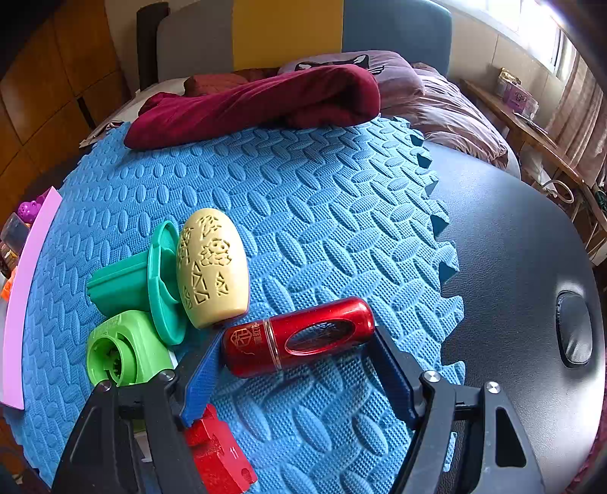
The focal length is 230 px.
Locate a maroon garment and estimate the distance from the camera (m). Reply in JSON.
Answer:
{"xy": [258, 103], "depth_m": 0.188}

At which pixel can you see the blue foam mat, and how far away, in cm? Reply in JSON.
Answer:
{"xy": [323, 213], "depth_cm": 16.4}

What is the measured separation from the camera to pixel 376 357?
101 mm

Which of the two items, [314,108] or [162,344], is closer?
[162,344]

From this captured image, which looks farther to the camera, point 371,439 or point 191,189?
point 191,189

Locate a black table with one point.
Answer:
(512,266)

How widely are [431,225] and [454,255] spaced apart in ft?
0.10

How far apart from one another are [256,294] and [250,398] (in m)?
0.06

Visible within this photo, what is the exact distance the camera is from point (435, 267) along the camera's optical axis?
143 millimetres

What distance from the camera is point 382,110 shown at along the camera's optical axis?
343mm

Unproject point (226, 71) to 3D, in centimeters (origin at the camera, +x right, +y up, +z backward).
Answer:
(-26.2, 70.4, -59.7)

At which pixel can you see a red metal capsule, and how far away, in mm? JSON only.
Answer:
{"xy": [300, 336], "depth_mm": 103}

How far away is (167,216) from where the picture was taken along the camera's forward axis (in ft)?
0.54

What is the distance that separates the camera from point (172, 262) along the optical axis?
0.12 metres

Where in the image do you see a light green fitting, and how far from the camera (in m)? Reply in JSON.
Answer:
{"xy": [125, 353], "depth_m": 0.075}

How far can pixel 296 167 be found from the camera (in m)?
0.19

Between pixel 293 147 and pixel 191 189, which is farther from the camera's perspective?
pixel 293 147

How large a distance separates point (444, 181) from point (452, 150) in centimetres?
12.0

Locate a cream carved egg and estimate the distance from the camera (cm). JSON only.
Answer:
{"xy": [213, 268], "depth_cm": 10.7}

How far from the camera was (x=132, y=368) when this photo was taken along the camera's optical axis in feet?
0.24

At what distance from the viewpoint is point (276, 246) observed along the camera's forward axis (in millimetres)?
151

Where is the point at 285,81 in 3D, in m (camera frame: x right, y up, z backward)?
(-0.012, 0.175, -0.171)

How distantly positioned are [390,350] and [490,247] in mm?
159
